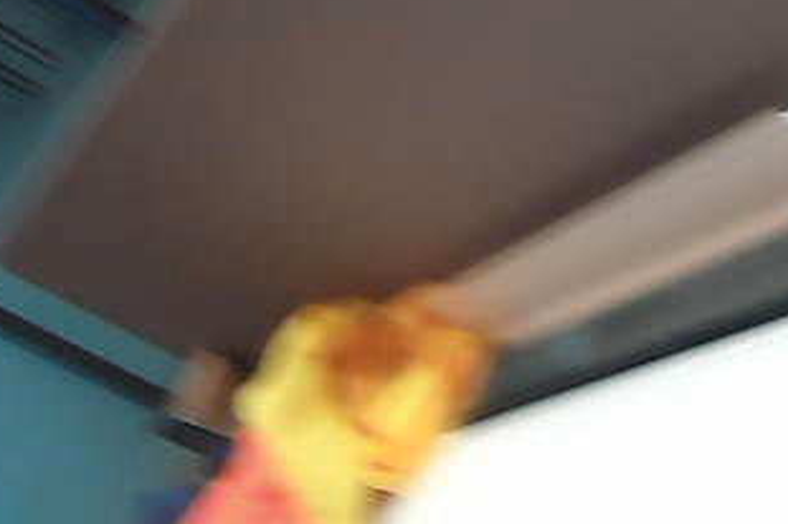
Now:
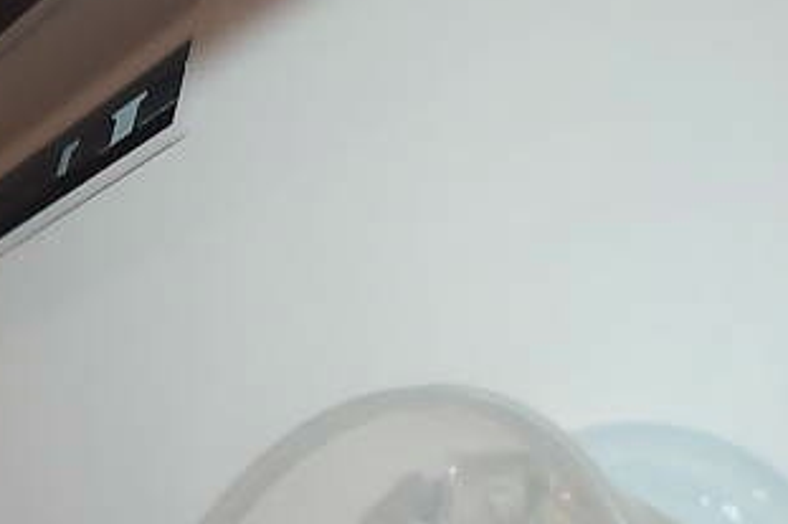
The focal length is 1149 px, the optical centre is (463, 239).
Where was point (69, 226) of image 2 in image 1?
[694, 393]
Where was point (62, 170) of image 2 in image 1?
[674, 327]
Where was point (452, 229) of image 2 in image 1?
out of view
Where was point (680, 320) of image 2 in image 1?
out of view
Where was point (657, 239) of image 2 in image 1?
out of view
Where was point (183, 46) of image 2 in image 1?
out of view
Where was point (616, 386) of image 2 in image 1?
out of view
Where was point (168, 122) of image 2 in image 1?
out of view
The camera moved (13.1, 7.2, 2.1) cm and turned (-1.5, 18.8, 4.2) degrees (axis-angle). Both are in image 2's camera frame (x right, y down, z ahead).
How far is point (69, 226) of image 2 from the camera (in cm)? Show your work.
In image 1: (694, 393)
Lens distortion: small
With the camera's turn undone = (694, 393) rotated by (1.5, -18.8, -4.2) degrees = (323, 357)
Disparity in x = 323 − 69 = 254 px
Pixels from centre = 323 − 463 = -140 px
Depth = (focal length × move right − pixels from centre × move ahead) ÷ disparity = (1149 × 13.1 − (-140) × 2.1) ÷ 254 = (15051.9 − (-294)) ÷ 254 = 15345.9 ÷ 254 = 60.4 cm
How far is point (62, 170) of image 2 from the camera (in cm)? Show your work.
In image 1: (674, 327)
Lens distortion: small
With the camera's turn undone = (674, 327) rotated by (1.5, -18.8, -4.2) degrees = (298, 294)
Disparity in x = 298 − 62 = 236 px
Pixels from centre = 298 − 463 = -165 px
Depth = (focal length × move right − pixels from centre × move ahead) ÷ disparity = (1149 × 13.1 − (-165) × 2.1) ÷ 236 = (15051.9 − (-346.5)) ÷ 236 = 15398.4 ÷ 236 = 65.2 cm
